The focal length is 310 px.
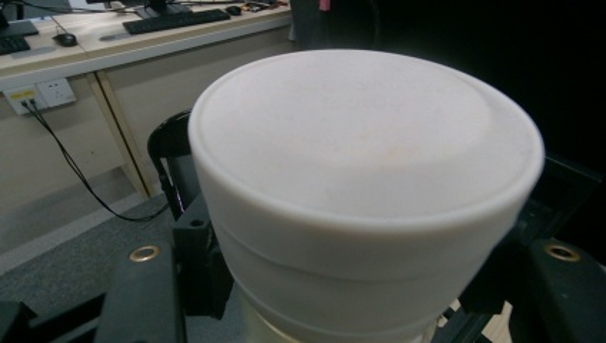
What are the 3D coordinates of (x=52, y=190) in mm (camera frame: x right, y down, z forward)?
(-1020, 77, 1250)

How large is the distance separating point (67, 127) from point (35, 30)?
43.8 centimetres

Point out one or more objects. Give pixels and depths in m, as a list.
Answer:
- white lid [358, 186]: 0.048 m

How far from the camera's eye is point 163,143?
804mm

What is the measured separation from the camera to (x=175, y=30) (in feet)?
4.452

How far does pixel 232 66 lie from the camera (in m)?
1.584

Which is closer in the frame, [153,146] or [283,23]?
[153,146]

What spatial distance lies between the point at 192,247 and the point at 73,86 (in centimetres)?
138.4

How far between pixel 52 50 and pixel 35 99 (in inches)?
7.98

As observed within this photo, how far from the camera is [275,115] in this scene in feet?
0.203

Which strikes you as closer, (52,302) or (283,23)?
(52,302)

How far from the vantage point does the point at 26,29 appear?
1235 millimetres

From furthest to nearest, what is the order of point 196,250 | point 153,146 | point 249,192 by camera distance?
point 153,146 > point 196,250 > point 249,192

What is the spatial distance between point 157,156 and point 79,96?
60.3cm

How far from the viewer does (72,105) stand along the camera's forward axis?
1.162 meters

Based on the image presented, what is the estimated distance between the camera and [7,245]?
1284mm

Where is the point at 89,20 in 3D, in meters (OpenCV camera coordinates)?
(-0.993, -0.702, 1.428)

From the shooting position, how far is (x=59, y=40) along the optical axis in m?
1.176
